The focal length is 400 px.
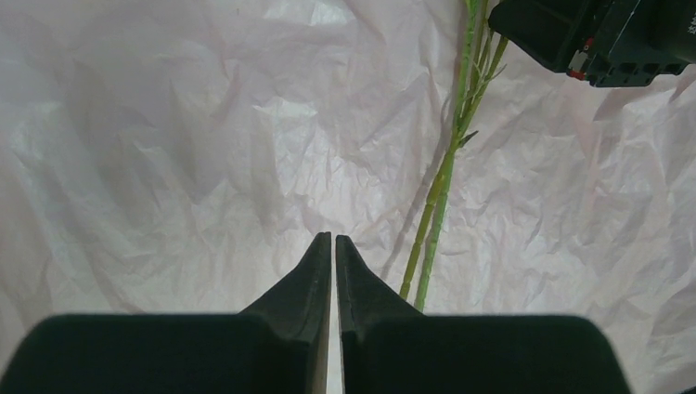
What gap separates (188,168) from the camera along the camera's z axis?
20.6 cm

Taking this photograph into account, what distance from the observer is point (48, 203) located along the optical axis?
0.179 m

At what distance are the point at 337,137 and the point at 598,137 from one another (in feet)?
0.703

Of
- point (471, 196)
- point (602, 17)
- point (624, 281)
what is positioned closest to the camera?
point (602, 17)

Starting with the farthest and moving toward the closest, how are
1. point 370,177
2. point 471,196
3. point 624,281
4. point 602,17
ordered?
point 624,281 → point 471,196 → point 370,177 → point 602,17

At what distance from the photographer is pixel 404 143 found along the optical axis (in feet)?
0.860

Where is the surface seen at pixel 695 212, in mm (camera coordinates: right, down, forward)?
(267, 12, 307)

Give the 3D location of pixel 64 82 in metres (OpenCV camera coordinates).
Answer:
(-0.130, -0.053, 0.179)

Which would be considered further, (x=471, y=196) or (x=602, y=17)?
(x=471, y=196)

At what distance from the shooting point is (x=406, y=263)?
274 mm

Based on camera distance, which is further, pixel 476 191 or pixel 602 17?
pixel 476 191

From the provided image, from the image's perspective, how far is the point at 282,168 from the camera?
23.0cm

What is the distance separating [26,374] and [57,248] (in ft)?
0.621

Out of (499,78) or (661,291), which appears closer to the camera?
(499,78)

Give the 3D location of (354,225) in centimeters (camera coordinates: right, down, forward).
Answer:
(0.4, 1.8, 25.6)

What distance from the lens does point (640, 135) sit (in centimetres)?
31.0

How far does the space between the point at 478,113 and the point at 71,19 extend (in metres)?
0.247

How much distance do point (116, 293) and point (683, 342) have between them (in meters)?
0.406

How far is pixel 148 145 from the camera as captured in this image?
0.196m

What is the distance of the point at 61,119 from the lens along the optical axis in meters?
0.178

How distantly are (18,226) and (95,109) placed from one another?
63 mm

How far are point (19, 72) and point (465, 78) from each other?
250 millimetres

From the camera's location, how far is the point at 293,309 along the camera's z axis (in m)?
0.080
